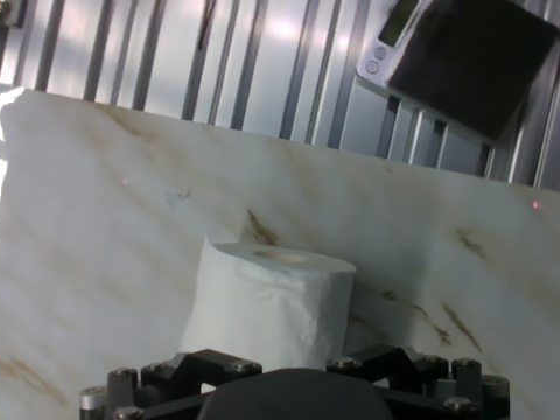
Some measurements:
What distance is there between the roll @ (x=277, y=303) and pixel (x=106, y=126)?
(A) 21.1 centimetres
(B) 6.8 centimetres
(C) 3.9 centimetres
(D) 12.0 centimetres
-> A
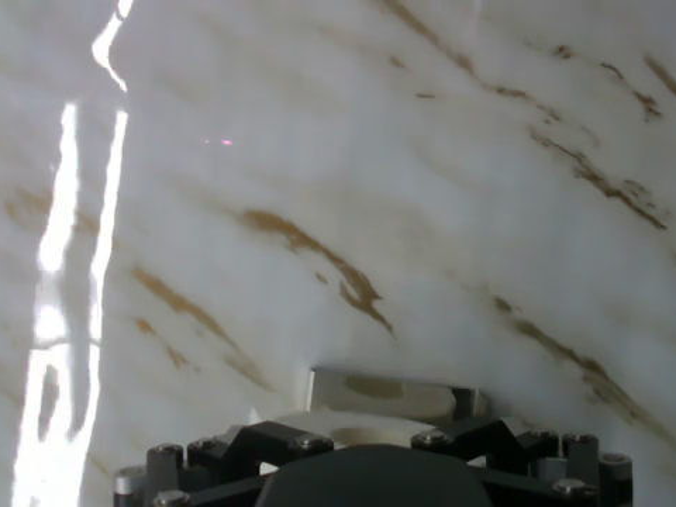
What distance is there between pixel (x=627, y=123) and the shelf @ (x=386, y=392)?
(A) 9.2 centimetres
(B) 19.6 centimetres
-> B
